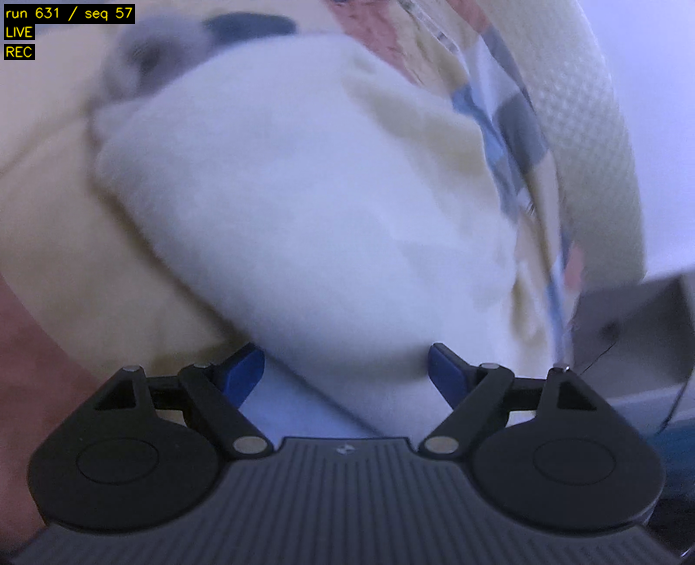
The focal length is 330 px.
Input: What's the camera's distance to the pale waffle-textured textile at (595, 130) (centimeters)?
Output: About 83.0 centimeters.
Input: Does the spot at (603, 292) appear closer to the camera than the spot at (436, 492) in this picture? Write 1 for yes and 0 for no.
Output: 0
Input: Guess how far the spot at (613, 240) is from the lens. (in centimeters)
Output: 105.8 centimeters from the camera.
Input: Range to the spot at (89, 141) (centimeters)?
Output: 11.0 centimeters, roughly.
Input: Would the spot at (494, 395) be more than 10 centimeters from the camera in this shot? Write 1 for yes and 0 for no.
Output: 0
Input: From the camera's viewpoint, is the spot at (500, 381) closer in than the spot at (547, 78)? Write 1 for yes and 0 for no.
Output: 1
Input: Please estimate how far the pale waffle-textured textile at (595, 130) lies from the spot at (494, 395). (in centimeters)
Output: About 126.1 centimeters apart.
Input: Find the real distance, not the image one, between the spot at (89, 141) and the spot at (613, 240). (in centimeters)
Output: It comes to 159.9 centimeters.
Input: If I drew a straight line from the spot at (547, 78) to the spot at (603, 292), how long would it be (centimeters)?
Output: Roughly 108.8 centimeters.
